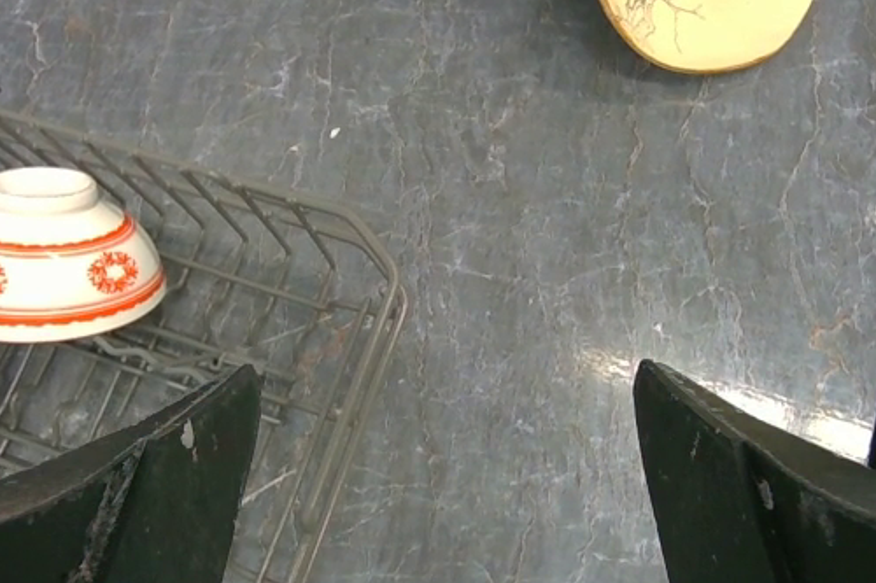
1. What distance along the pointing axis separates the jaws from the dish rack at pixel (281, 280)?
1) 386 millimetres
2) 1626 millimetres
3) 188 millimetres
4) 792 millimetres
3
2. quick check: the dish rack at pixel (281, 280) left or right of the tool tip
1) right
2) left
2
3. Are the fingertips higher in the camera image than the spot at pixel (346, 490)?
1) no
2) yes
2
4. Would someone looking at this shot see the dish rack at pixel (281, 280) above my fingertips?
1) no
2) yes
2
